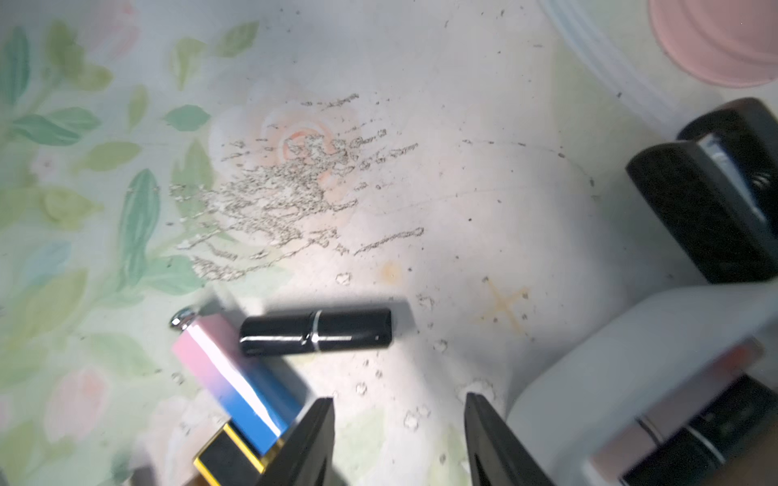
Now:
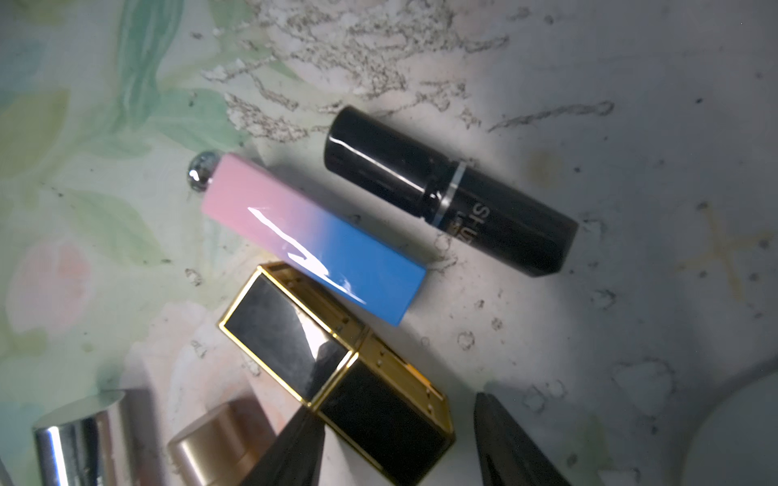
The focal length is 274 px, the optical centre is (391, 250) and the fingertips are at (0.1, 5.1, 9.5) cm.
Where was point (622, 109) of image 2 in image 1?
[429, 230]
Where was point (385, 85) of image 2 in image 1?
[289, 237]
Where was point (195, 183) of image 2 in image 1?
[174, 325]
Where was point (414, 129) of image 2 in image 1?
[309, 260]
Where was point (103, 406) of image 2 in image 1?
[118, 484]
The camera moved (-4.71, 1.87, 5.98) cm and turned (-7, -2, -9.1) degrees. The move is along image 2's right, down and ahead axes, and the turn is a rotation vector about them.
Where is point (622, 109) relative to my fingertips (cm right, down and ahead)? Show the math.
In image 1: (429, 230)
Lens distortion: small
Corrected for the turn = (429, 230) rotated by (7, 2, 9.1) degrees = (445, 203)
Shift in x = 445 - 622 = -177 px
Pixels from centre = 445 - 391 = 54 px
Depth = (focal length × move right - pixels from centre × move ahead) / shift = (274 × (-4.71) - 54 × 5.98) / (-177) = (-1290.54 - 322.92) / (-177) = -1613.46 / (-177) = 9.1 cm
Right of the camera ≈ 7.7 cm
Down from the camera ≈ -4.4 cm
Offset = (right, down, depth) - fingertips = (7.7, -4.4, 9.1) - (0.1, 5.1, 9.5) = (7.6, -9.5, -0.4) cm
Is that point where the fingertips would close? no
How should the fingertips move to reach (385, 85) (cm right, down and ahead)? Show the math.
In image 1: (289, 237)
Lens distortion: small, but non-square pixels can throw off triangulation
Depth ≈ 9.5 cm
Right of the camera ≈ -0.2 cm
Down from the camera ≈ -5.3 cm
Offset = (right, down, depth) - fingertips = (-0.2, -5.3, 9.5) - (0.1, 5.1, 9.5) = (-0.3, -10.4, 0.0) cm
Is that point where the fingertips would close? no
